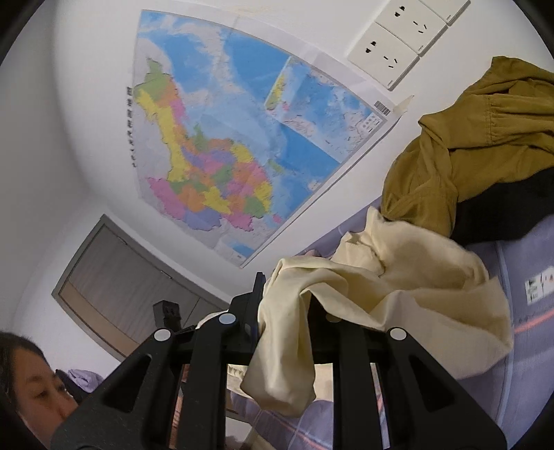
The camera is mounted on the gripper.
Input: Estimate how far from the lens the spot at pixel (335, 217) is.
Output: 50.2 centimeters
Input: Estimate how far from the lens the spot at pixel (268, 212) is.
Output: 61.3 centimeters
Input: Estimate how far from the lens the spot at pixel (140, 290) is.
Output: 131.5 centimeters
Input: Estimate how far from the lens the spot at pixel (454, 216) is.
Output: 18.0 centimeters
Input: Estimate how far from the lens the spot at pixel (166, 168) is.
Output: 63.3 centimeters
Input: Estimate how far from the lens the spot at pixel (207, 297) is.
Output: 150.2 centimeters
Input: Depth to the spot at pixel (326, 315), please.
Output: 8.0 centimeters
